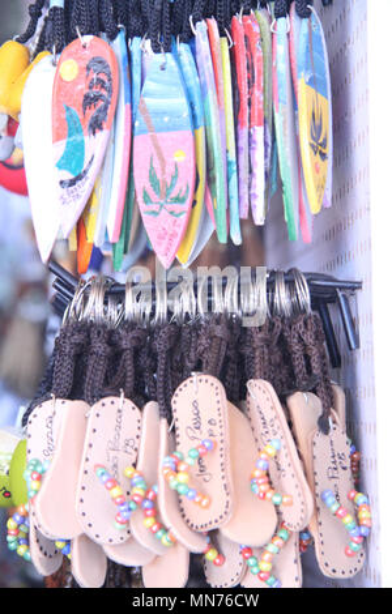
**Question:** What's the grasp width for the miniature surfboard keychain located at (165,157)?
**Answer:** ~0.9 inches

**Question:** Along its longest axis, how long is the painted wooden surfboard ornament located at (285,124)?
**Answer:** ~3.4 inches

**Question:** Distance of the sandal with yellow beads located at (327,480) from the lens?
**Answer:** ~13.7 inches

**Question:** How long does the yellow surfboard ornament located at (314,111) measure from end to end?
**Answer:** ~3.0 inches

